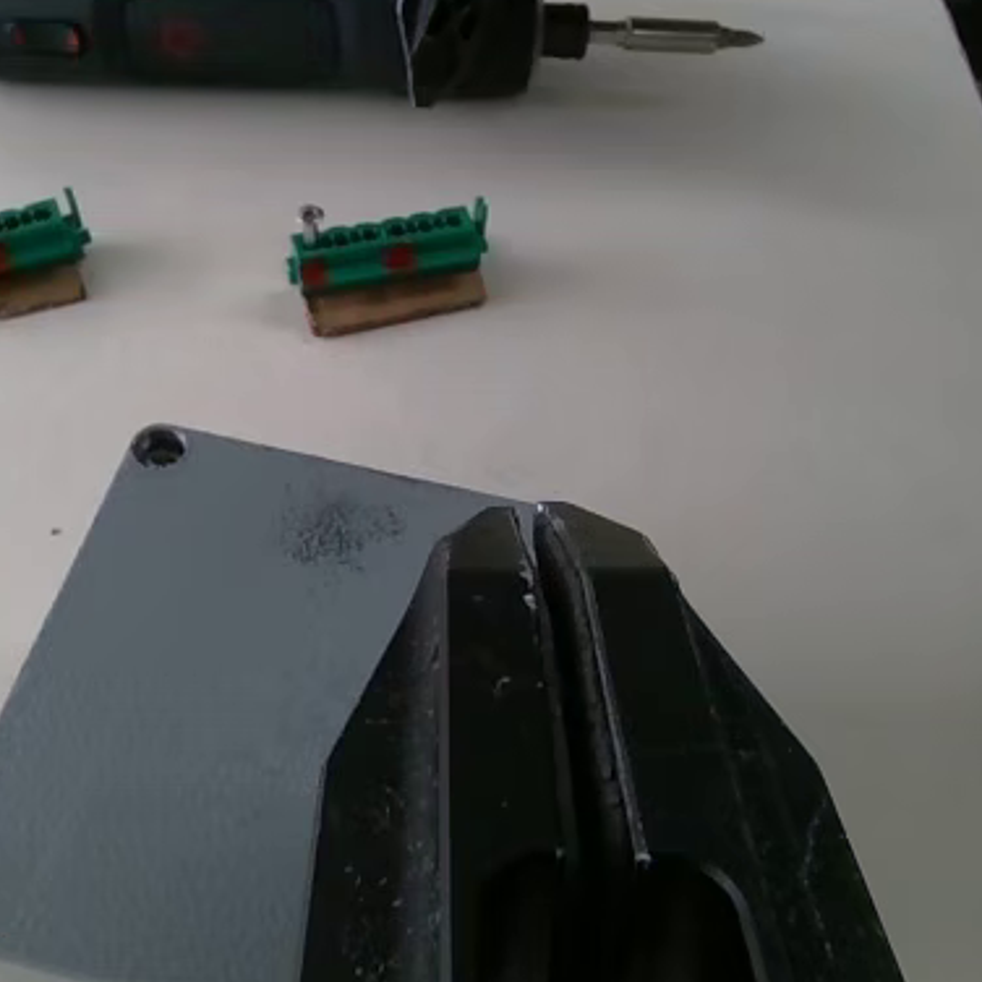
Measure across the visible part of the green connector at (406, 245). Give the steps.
Actual size: about 4.6 cm
Edge pixels: (292, 251), (485, 242)
Size in pixels = sqrt((485 - 292)^2 + (251 - 242)^2) = 193 px
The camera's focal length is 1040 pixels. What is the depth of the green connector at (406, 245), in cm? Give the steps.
Distance = focal length * actual size / size in pixels = 1040 * 4.6 / 193 = 24.8 cm
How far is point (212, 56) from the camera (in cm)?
28.0
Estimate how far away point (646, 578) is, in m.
0.076
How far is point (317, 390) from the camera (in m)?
0.239
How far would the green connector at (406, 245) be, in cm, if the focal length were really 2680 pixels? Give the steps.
Distance = focal length * actual size / size in pixels = 2680 * 4.6 / 193 = 63.9 cm
